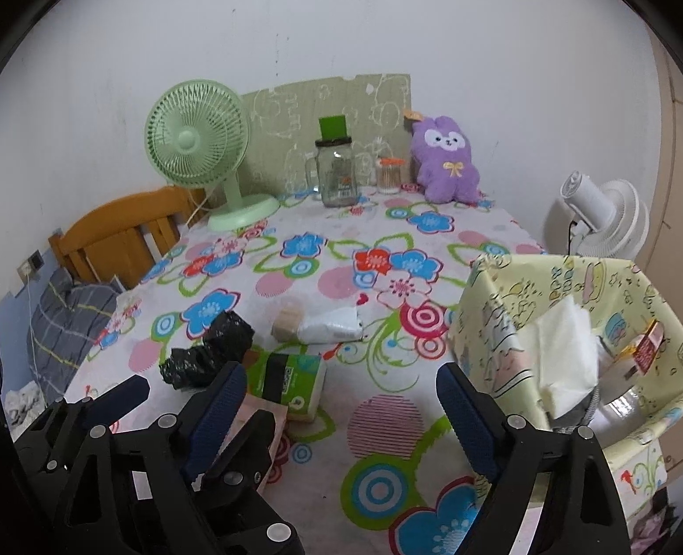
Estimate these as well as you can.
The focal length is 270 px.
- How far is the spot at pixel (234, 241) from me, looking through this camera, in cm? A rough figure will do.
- 48 centimetres
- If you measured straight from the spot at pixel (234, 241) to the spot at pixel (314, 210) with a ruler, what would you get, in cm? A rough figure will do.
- 17 centimetres
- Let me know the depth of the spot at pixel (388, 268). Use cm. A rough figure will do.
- 34 centimetres
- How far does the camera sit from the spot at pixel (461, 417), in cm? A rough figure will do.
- 8 centimetres
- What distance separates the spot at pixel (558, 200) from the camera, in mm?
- 609 millimetres
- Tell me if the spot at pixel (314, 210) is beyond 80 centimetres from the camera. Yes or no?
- No
